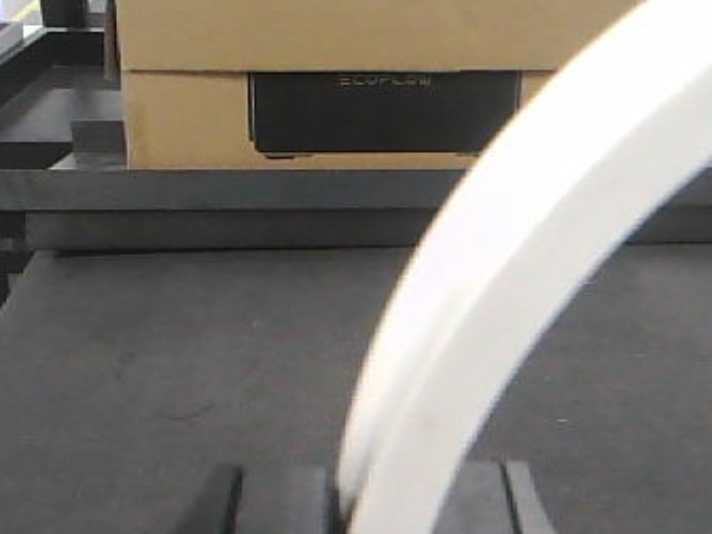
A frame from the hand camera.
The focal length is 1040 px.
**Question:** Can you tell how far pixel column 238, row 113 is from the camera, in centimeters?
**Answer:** 89.3 cm

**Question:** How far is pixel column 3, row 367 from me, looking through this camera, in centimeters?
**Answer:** 79.0 cm

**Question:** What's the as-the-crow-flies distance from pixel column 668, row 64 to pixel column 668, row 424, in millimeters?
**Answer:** 673 mm

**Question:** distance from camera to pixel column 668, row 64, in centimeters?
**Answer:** 7.6 cm

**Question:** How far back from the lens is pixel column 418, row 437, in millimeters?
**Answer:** 82 mm

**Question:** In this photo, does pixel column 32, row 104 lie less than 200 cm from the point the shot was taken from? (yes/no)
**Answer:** yes

